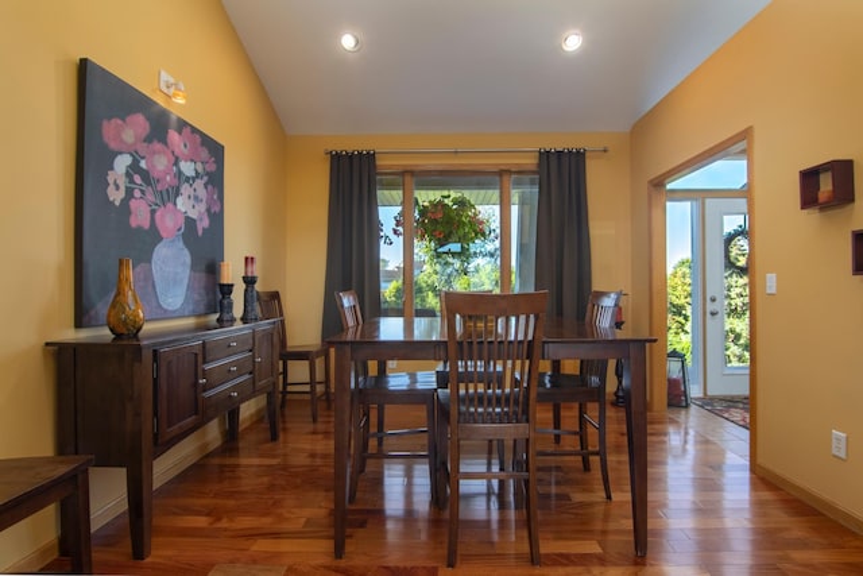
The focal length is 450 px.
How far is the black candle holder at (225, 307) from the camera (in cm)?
285.5
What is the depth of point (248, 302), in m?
3.04
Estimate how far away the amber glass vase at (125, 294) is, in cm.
188.2
